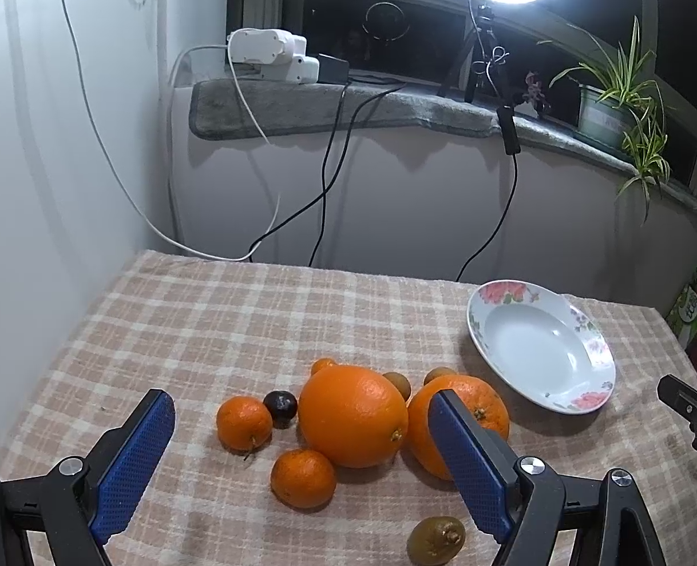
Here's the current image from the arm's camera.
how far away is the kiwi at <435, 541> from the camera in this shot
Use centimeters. 15 centimeters.
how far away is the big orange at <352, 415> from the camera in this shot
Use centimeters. 19 centimeters.
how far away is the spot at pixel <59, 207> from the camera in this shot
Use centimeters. 23 centimeters.
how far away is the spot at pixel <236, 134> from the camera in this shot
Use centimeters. 43 centimeters.
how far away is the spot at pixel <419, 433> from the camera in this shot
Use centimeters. 20 centimeters.
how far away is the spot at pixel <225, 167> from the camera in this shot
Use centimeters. 47 centimeters.
